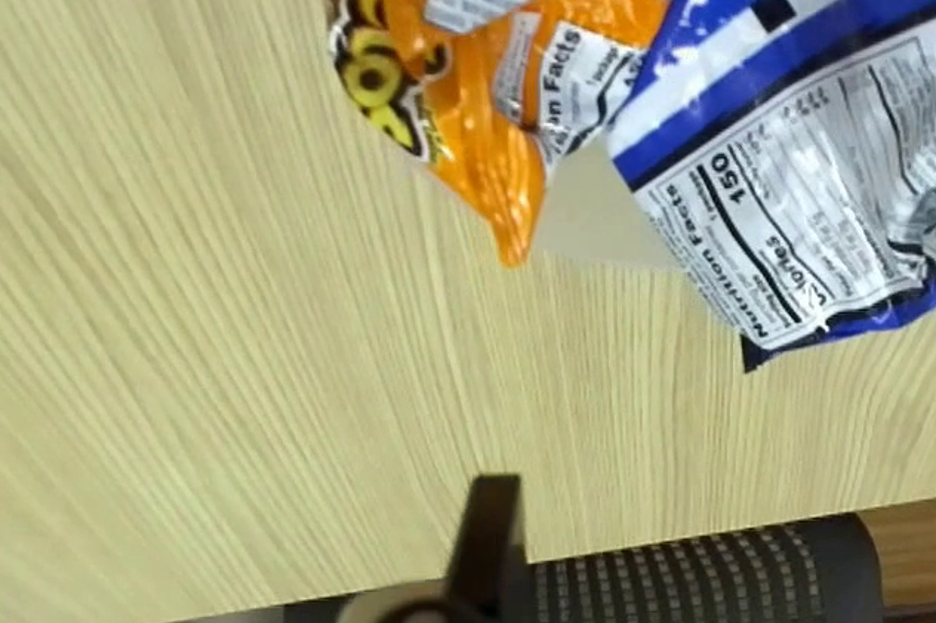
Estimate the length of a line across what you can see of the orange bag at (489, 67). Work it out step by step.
Actual size ~ 6.3 cm
Edge pixels: (336, 67), (639, 67)
Size in pixels = 639 - 336 = 303 px
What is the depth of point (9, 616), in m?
0.615
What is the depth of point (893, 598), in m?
2.741
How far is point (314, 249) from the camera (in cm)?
41.3
